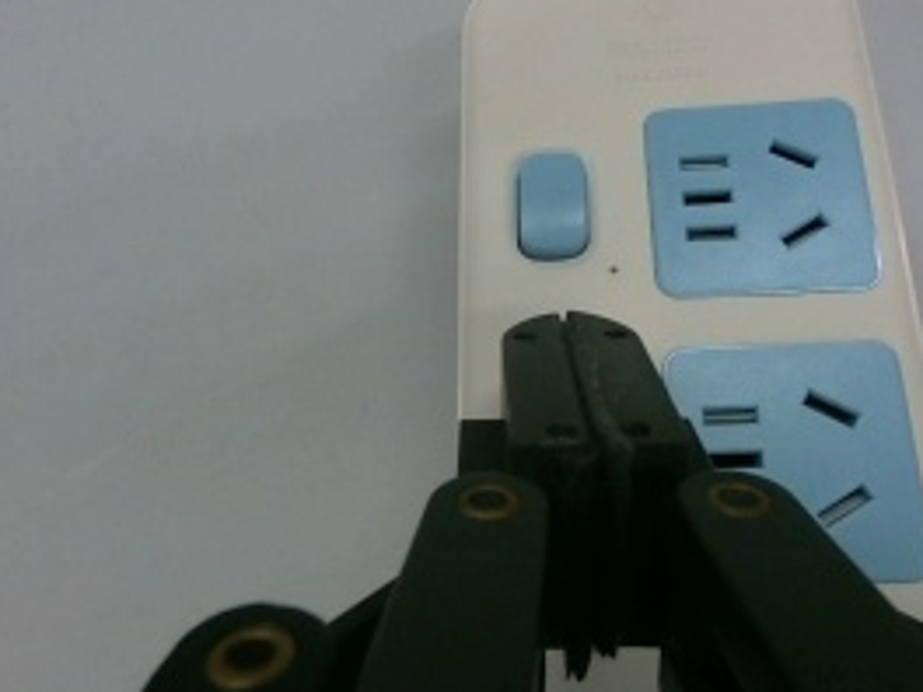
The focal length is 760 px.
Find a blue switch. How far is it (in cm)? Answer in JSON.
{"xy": [554, 204], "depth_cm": 12.3}
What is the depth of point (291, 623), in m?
0.059
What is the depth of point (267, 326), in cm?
15.5
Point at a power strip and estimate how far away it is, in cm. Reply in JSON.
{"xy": [739, 47], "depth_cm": 13.1}
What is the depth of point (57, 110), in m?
0.180
